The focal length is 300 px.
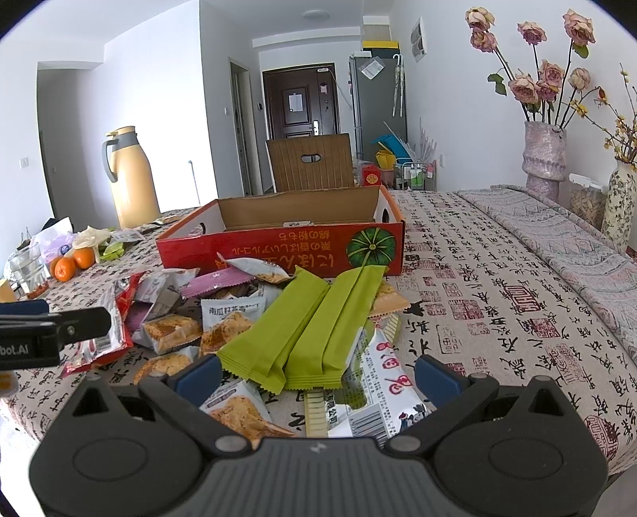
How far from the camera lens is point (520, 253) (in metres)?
0.392

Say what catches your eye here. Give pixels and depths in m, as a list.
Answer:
- patterned tablecloth (497,298): 0.295 m

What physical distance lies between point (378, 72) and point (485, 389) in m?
3.347

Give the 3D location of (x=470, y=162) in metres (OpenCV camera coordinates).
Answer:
(0.798, -0.657, 1.318)

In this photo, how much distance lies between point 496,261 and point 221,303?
0.369 meters

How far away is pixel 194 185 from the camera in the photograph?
2764 millimetres

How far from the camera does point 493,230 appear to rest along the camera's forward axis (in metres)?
0.483

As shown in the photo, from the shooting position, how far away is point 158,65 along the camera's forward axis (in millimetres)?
2077

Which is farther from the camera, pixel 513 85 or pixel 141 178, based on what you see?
pixel 141 178

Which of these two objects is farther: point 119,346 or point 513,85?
point 513,85

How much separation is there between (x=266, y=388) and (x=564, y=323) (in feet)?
1.008

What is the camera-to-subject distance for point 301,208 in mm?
553

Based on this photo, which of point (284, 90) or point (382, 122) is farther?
point (284, 90)

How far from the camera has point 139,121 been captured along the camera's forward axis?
94.25 inches

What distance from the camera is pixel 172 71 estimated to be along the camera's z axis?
2130 mm

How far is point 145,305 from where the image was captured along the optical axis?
29.7 centimetres

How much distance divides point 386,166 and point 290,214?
2.304 meters

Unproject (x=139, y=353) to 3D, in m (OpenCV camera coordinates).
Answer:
(-0.188, 0.069, 0.263)
